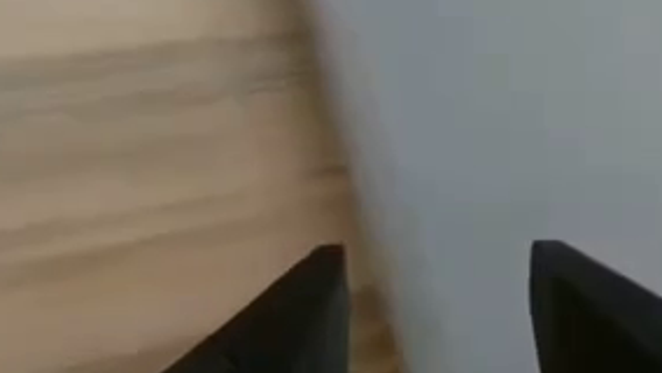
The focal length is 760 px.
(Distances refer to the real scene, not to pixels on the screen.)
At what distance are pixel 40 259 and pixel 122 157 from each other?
2.2 cm

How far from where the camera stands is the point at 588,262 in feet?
0.319

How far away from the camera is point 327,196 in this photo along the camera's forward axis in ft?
0.484

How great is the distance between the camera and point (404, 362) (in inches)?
6.13

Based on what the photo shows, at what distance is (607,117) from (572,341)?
8.8 cm

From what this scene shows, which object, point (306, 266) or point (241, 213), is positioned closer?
point (306, 266)

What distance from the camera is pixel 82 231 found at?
136 mm

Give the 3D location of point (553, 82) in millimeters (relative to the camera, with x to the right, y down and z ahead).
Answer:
(48, -22, 158)

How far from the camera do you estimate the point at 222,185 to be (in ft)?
0.466

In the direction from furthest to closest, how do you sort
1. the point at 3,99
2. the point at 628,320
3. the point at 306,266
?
the point at 3,99 > the point at 306,266 > the point at 628,320

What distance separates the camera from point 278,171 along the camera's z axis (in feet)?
0.474

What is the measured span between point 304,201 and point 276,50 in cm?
2.9

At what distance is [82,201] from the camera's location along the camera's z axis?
0.444 ft

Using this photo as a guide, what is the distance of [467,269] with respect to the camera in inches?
6.20

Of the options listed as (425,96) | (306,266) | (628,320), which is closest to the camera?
(628,320)

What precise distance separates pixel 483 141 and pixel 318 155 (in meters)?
0.035

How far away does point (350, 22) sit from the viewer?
0.145 metres

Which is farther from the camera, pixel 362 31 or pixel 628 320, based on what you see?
pixel 362 31

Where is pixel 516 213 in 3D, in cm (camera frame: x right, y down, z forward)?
(3.9, 0.6, 15.9)

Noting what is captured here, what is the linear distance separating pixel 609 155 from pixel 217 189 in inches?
3.37

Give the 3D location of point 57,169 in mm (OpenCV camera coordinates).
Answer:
(-47, -3, 133)

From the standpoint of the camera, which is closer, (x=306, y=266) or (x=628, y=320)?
(x=628, y=320)
